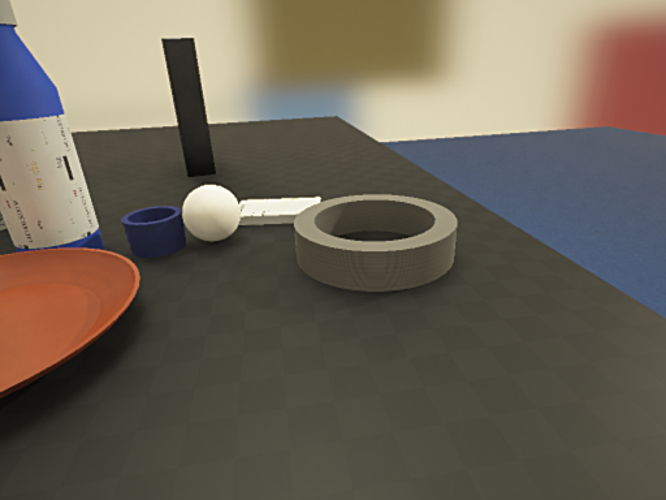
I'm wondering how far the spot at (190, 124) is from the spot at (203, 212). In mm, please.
232 millimetres
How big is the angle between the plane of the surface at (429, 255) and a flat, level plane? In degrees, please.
90 degrees
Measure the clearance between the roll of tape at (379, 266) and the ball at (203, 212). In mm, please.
47 millimetres
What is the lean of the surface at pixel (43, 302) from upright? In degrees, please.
90 degrees
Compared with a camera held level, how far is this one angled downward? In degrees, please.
24 degrees
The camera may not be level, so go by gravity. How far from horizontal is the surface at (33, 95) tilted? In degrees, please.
89 degrees
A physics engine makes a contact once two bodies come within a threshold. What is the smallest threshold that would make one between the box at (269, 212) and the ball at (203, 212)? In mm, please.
9 millimetres
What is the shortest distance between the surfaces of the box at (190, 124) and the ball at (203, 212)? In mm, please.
192 millimetres
